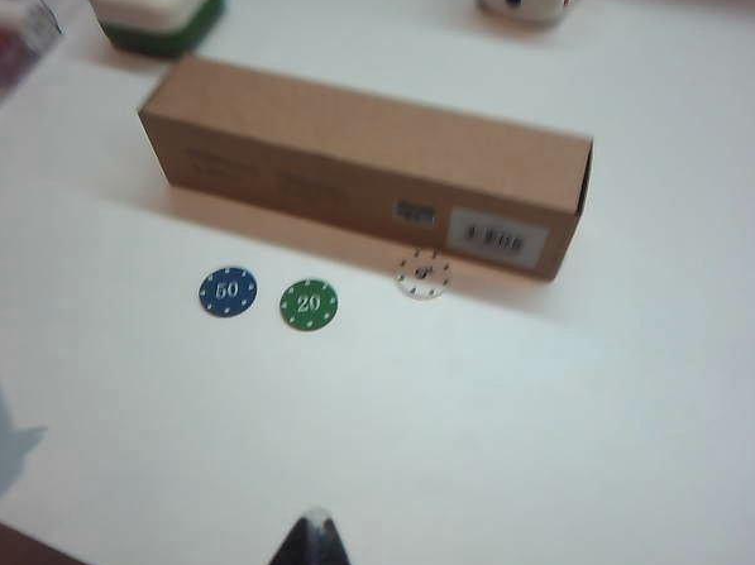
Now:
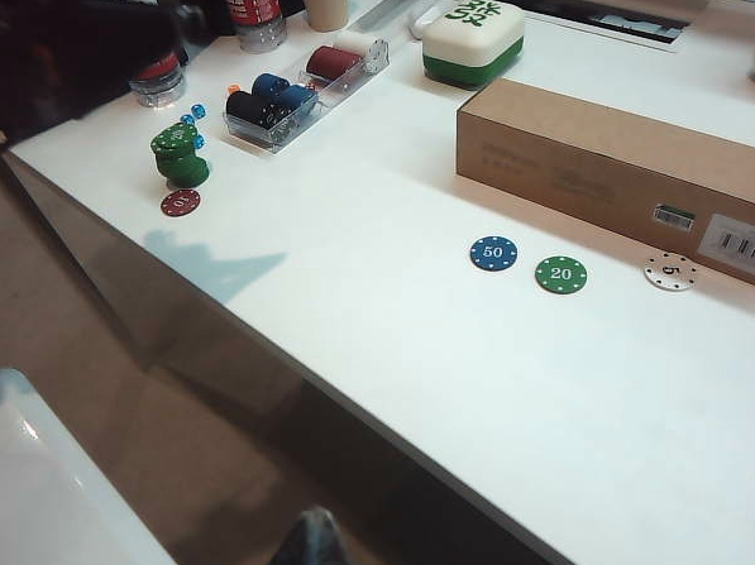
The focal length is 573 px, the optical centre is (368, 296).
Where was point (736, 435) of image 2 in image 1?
[514, 466]
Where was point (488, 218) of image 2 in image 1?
[216, 242]
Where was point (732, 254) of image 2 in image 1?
[481, 245]
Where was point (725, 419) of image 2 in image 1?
[500, 449]
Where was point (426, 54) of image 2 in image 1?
[103, 21]
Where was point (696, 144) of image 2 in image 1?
[422, 124]
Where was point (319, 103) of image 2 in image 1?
out of view
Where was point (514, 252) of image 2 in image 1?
[252, 285]
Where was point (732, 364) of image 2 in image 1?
[499, 377]
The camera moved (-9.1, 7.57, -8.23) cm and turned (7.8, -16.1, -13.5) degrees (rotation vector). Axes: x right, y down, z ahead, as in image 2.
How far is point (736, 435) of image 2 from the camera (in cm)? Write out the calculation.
In image 1: (514, 466)
Lens distortion: small
Corrected for the turn = (514, 466) rotated by (-7.8, 16.1, 13.5) degrees = (653, 637)
Parallax in y = 637 − 435 = 202 px
Pixels from centre = 637 − 296 = 341 px
Depth = (focal length × move down − pixels from centre × move ahead) ÷ parallax = (573 × 7.57 − 341 × (-8.23)) ÷ 202 = (4337.61 − (-2806.43)) ÷ 202 = 7144.04 ÷ 202 = 35.4 cm
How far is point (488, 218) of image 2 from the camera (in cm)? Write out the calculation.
In image 1: (216, 242)
Lens distortion: small
Corrected for the turn = (216, 242) rotated by (-7.8, 16.1, 13.5) degrees = (387, 306)
Parallax in x = 387 − 488 = -101 px
Pixels from centre = 387 − 368 = 19 px
Depth = (focal length × move right − pixels from centre × move ahead) ÷ parallax = (573 × (-9.1) − 19 × (-8.23)) ÷ (-101) = (-5214.3 − (-156.37)) ÷ (-101) = -5057.93 ÷ (-101) = 50.1 cm
